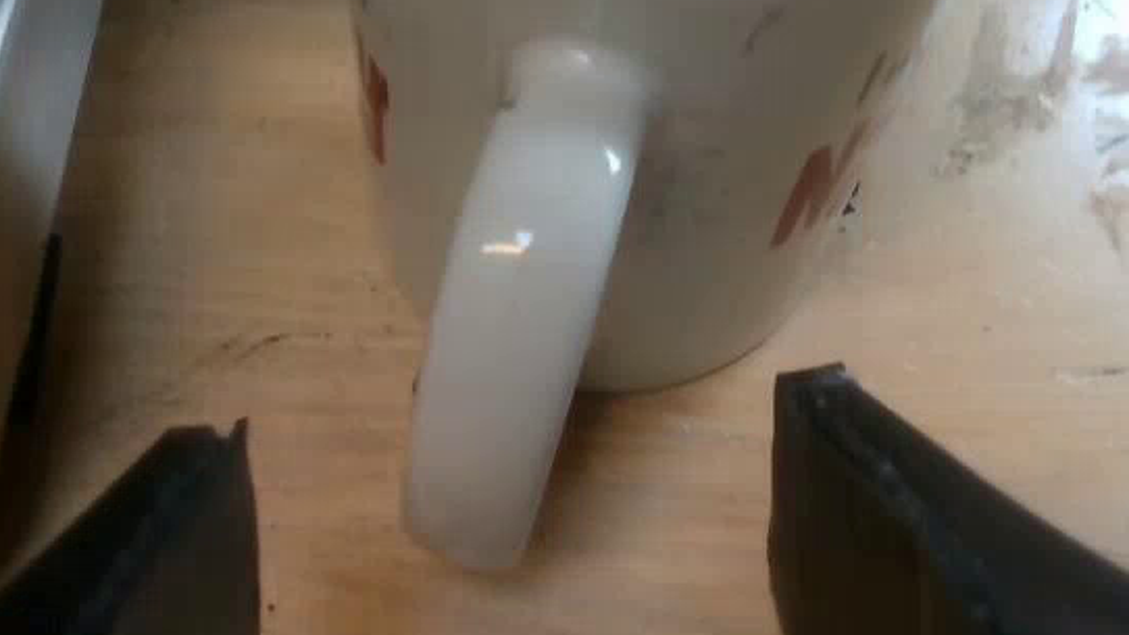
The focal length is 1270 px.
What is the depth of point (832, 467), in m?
0.107
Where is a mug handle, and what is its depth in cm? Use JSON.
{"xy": [542, 209], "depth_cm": 13.0}
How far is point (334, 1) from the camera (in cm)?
25.6
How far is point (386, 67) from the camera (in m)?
0.169
